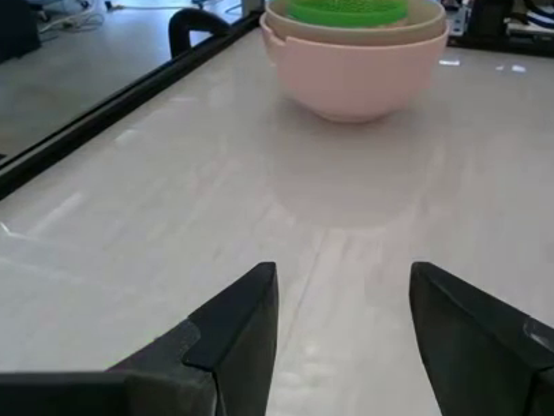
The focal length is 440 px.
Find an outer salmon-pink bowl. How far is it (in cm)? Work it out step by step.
Location: (351, 82)
Edges: (276, 66), (429, 80)
Apparent size = sqrt((429 - 276)^2 + (80 - 66)^2) = 154 px
True size: about 14.6 cm
Depth = focal length * true size / apparent size = 440 * 14.6 / 154 = 41.7 cm
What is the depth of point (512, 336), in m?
0.067
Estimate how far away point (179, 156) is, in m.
0.413
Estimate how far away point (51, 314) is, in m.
0.263
